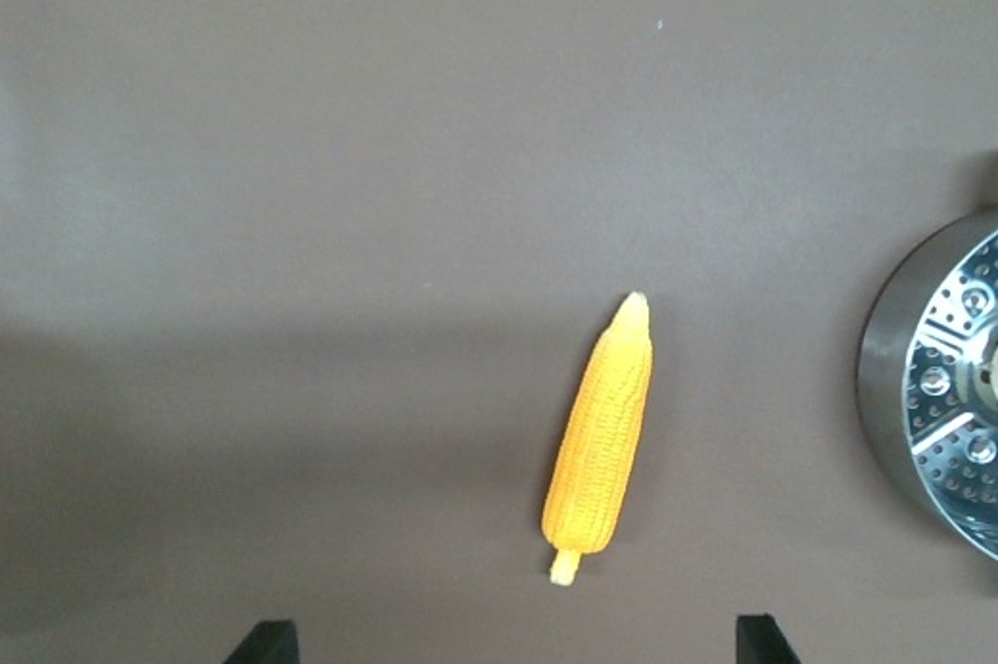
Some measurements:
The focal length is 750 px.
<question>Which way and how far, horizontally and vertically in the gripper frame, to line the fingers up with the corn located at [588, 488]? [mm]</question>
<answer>27 mm right / 67 mm down</answer>
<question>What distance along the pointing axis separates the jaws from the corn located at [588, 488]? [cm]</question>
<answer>33.2 cm</answer>
